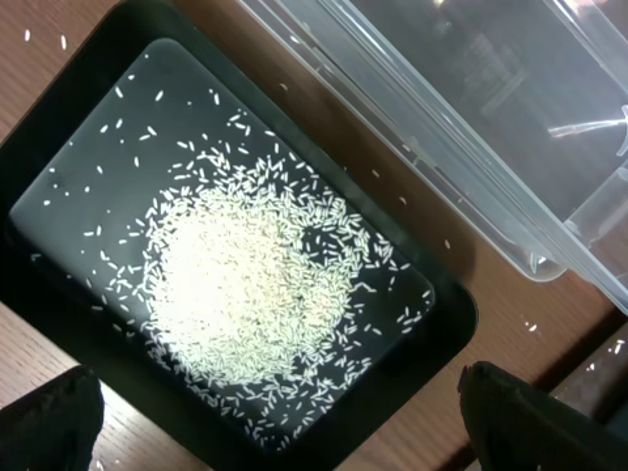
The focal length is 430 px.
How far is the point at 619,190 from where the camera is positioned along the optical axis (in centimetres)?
29.1

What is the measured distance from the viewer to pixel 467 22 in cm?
26.1

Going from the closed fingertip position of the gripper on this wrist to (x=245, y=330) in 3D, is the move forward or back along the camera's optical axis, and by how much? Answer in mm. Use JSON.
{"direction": "forward", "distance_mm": 186}

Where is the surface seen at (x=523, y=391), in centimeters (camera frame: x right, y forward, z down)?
(3.8, 7.9, 2.8)

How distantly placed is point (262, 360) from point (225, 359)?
0.081 feet

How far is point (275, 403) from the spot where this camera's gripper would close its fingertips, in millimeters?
216

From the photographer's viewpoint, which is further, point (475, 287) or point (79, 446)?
point (475, 287)

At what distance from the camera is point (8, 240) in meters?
0.252

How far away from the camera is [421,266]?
0.286 metres

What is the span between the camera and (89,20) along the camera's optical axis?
0.240 meters

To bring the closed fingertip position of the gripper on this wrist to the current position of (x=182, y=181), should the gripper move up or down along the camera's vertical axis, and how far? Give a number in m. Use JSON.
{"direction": "up", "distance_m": 0.068}

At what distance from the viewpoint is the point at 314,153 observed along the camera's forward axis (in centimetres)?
26.4

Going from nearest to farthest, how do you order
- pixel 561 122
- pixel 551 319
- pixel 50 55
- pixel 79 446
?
pixel 79 446, pixel 50 55, pixel 561 122, pixel 551 319

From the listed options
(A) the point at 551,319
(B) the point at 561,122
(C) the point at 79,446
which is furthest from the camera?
(A) the point at 551,319

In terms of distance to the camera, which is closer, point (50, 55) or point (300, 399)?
point (50, 55)

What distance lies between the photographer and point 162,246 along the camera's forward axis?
26.5 centimetres

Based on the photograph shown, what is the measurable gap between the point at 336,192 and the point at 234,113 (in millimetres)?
80

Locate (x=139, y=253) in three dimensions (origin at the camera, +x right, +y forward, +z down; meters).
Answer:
(-0.112, 0.264, 0.011)

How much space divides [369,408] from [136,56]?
0.876ft

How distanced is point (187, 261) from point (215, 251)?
19 mm

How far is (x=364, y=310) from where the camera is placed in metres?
0.288

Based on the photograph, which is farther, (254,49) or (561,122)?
(561,122)

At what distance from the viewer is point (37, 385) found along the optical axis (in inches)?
10.89

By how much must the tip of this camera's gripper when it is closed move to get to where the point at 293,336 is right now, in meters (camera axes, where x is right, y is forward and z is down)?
(-0.005, 0.191, 0.034)

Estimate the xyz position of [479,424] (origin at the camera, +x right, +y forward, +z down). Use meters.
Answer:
(0.035, 0.092, 0.040)

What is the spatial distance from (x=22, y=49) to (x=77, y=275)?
0.142 metres

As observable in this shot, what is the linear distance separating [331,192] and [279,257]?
5.3 centimetres
